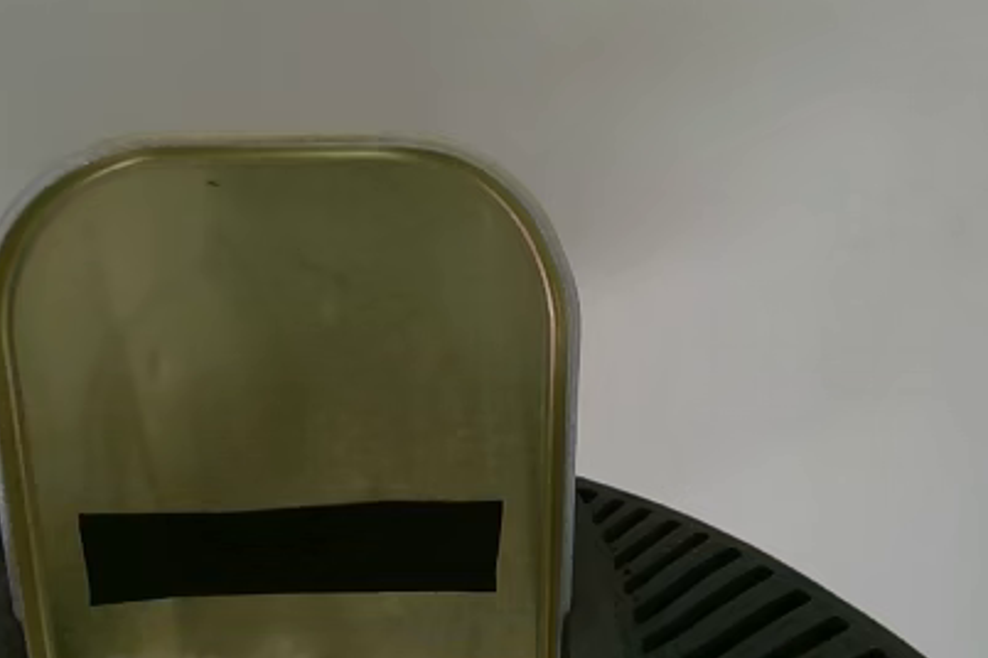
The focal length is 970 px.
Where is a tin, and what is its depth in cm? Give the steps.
Position in the image: (283, 371)
Edge pixels: (13, 586), (568, 586)
Apparent size = 568 − 13 = 555 px
True size ≈ 5.3 cm
Depth = focal length × true size ÷ apparent size = 970 × 5.3 ÷ 555 = 9.3 cm
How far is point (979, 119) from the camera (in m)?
0.190
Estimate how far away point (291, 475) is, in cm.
9.1
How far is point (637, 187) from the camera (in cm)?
19.1
